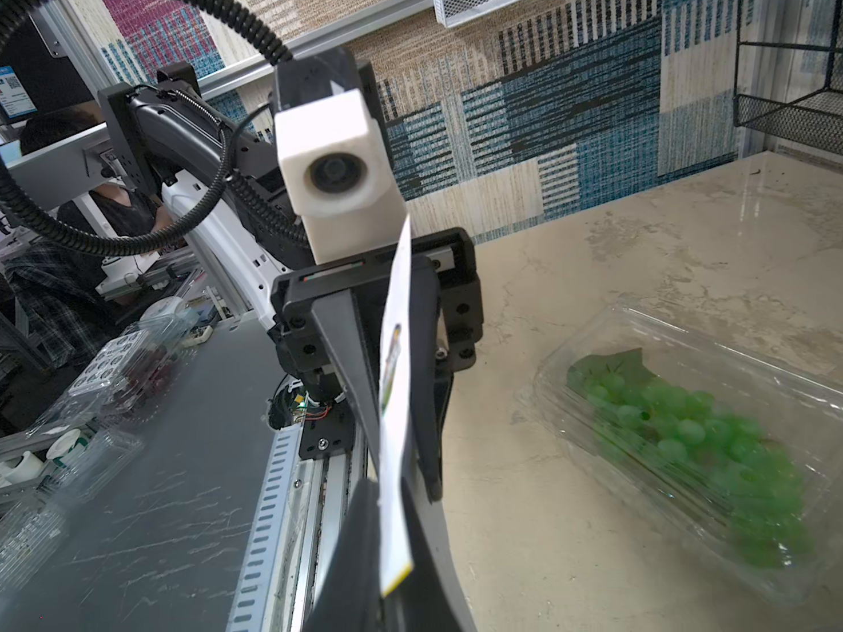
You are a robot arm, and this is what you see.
> If the end effector travels 9.1 cm straight along where it's pointed, does it stop short of the green-grape box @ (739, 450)?
yes
> How far does the green-grape box sit to either side of the jaws? In centimeters, please. Digits only. Count left as positive.
-26.9
